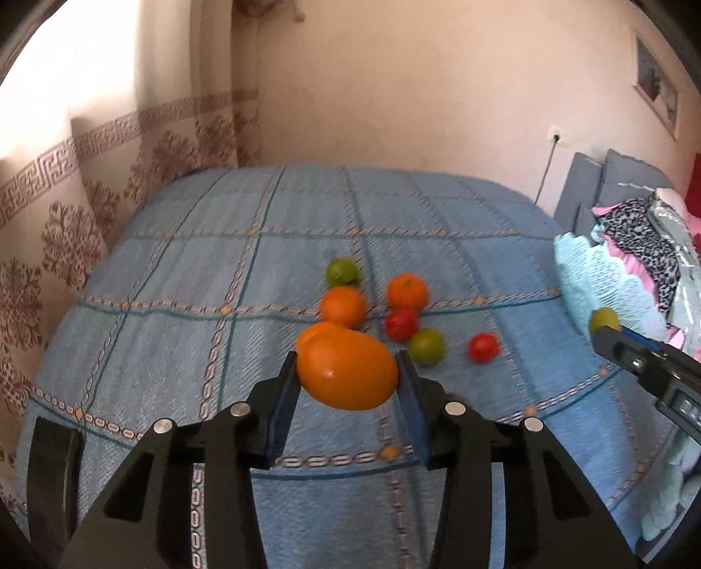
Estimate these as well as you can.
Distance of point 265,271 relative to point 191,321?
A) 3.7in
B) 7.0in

A) 3.7in

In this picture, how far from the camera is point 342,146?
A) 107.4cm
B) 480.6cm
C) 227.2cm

A) 107.4cm

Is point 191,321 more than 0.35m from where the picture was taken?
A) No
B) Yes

A) No

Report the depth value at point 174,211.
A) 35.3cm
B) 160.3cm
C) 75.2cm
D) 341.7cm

A) 35.3cm

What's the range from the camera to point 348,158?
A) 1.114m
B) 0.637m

A) 1.114m

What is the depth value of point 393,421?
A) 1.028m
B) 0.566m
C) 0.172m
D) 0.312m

C) 0.172m

